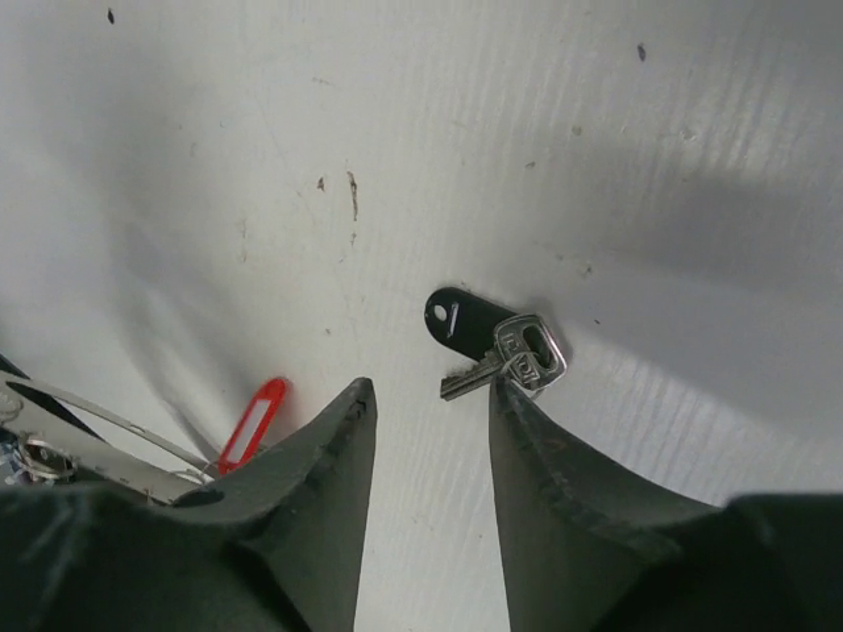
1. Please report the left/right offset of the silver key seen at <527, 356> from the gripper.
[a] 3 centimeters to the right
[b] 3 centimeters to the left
[a] 3 centimeters to the right
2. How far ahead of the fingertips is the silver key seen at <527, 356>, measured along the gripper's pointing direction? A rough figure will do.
3 centimeters.
